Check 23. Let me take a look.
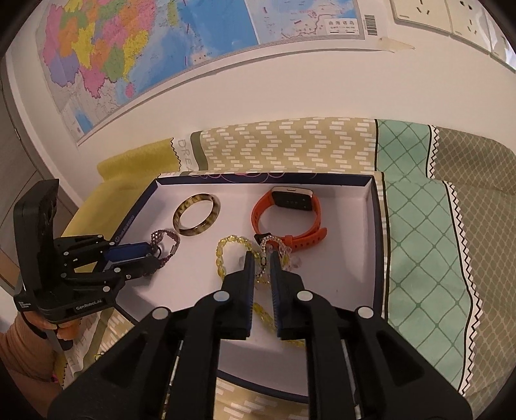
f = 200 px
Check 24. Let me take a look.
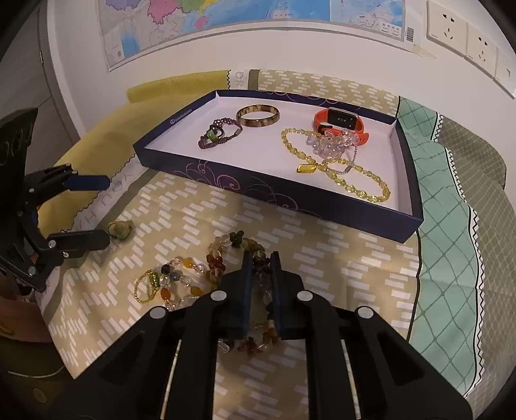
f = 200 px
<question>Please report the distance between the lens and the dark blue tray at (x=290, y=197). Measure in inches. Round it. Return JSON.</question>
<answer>{"value_in": 6}</answer>
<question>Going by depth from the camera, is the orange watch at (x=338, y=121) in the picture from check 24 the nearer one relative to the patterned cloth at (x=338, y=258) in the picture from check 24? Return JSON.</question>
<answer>{"value": false}</answer>
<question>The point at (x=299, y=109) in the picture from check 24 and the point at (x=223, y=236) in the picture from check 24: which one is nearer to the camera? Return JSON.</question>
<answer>{"value": "point at (x=223, y=236) in the picture from check 24"}</answer>
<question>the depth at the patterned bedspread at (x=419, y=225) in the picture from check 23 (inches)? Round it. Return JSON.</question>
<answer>{"value_in": 6}</answer>
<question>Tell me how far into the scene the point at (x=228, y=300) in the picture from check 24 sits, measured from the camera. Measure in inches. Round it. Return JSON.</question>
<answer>{"value_in": 3}</answer>
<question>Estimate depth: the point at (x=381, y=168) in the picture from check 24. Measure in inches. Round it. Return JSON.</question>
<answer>{"value_in": 7}</answer>
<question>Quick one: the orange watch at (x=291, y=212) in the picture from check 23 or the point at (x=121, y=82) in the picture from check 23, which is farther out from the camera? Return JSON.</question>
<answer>{"value": "point at (x=121, y=82) in the picture from check 23"}</answer>
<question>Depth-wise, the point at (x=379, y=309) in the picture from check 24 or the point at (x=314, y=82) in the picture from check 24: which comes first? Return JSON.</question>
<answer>{"value": "point at (x=379, y=309) in the picture from check 24"}</answer>
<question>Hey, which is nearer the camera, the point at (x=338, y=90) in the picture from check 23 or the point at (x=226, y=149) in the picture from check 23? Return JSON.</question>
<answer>{"value": "point at (x=338, y=90) in the picture from check 23"}</answer>
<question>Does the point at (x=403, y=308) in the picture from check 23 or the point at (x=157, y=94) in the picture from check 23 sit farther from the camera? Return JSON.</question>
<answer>{"value": "point at (x=157, y=94) in the picture from check 23"}</answer>
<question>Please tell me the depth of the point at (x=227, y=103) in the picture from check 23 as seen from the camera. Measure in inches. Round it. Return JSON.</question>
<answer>{"value_in": 11}</answer>
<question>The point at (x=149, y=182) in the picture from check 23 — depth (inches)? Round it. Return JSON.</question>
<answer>{"value_in": 14}</answer>
